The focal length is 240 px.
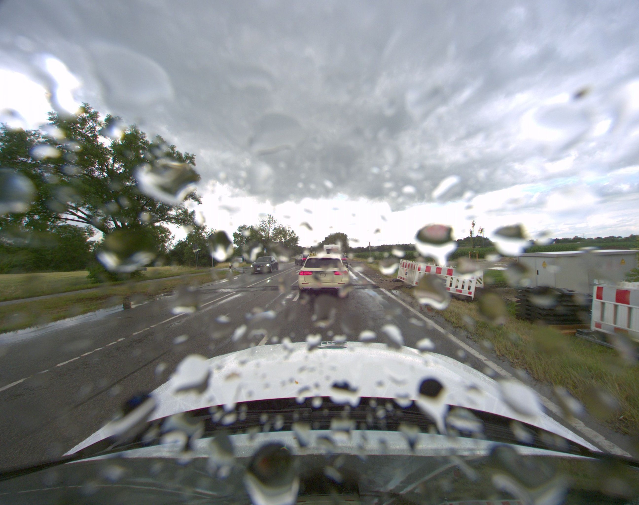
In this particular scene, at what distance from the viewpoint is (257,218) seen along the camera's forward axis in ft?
198

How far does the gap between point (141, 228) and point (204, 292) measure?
45.9 feet

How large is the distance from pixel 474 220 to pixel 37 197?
2760 centimetres

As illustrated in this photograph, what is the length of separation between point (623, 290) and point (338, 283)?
6036 mm

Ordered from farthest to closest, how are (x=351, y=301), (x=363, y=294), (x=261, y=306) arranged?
(x=363, y=294) → (x=351, y=301) → (x=261, y=306)

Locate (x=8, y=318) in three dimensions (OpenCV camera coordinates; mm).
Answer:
(-9613, 2041, 7294)

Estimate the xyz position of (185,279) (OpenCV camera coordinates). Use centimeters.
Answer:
(-1044, 214, 1804)

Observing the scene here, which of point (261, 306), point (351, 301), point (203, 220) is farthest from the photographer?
point (203, 220)

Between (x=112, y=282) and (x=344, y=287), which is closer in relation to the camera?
(x=344, y=287)

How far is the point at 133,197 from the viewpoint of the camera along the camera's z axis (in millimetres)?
17224

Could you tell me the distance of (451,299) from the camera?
8274mm

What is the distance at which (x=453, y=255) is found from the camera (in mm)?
42610

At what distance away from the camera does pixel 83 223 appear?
692 inches

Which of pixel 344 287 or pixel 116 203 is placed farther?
pixel 116 203

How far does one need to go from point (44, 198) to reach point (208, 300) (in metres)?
14.8

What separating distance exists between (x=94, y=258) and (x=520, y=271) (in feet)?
292

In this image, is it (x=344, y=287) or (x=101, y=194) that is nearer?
(x=344, y=287)

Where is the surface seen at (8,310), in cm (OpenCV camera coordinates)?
(-1100, 205, 833)

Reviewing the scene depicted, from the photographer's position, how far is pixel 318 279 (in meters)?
7.83

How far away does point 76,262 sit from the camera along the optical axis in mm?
57838

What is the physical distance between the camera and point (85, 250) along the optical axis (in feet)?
193

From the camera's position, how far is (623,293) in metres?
4.32

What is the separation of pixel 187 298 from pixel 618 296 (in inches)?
458
